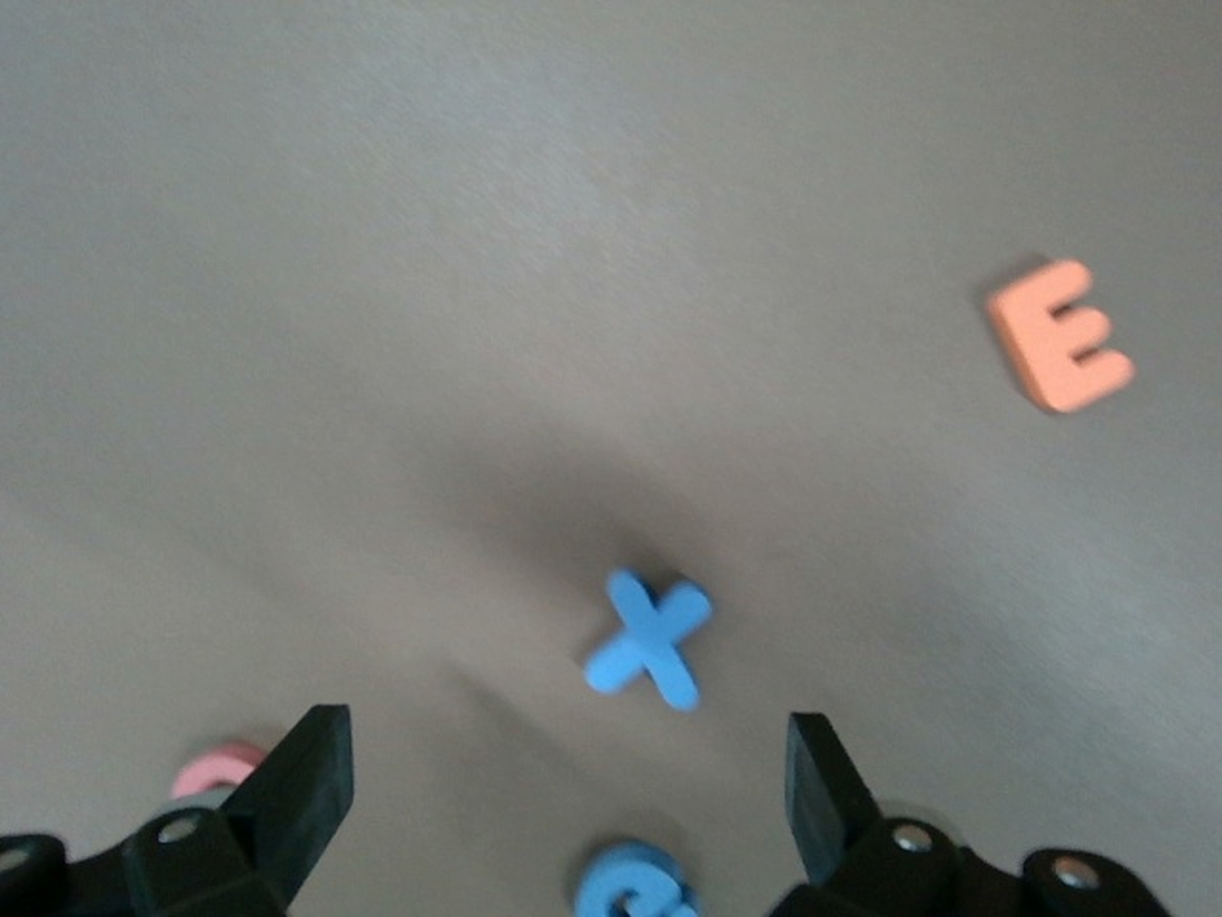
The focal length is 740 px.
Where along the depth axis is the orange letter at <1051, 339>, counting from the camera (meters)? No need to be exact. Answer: That's 0.17 meters.
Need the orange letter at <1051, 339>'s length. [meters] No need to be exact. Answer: around 0.03 meters
